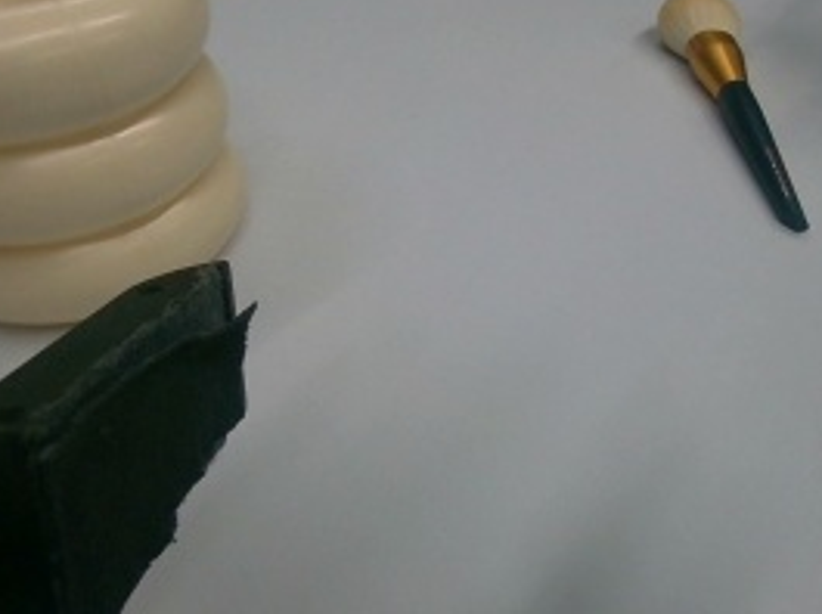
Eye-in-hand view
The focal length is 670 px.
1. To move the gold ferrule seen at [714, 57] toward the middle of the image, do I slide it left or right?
left
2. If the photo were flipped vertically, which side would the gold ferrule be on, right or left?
right
